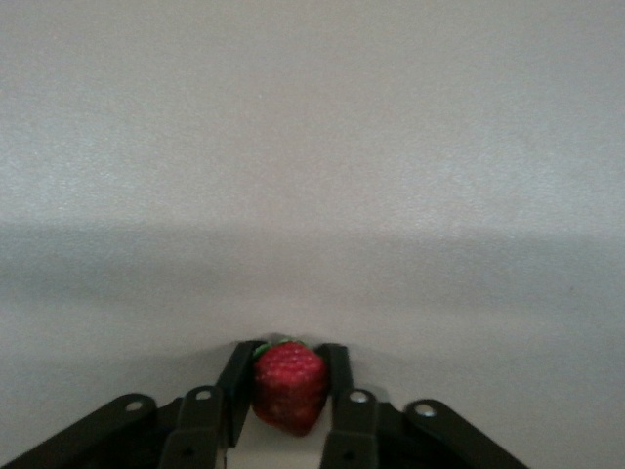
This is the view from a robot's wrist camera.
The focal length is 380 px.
Tell me how far into the scene the strawberry near <290, 388> sits, measured from the camera. (in centimetres) Leave out the unit. 13.3
distance from camera to the spot at pixel <382, 227> (centimetres)? Leave out the unit. 15.3
At what distance from the camera does the spot at pixel <215, 131> appear (centimetres)? Leave out the unit. 14.9
Which one is closer up, the spot at pixel <276, 391> or the spot at pixel <529, 403>? spot at pixel <276, 391>
Camera distance of the spot at pixel <229, 157> (centimetres)? Leave out the unit. 15.0
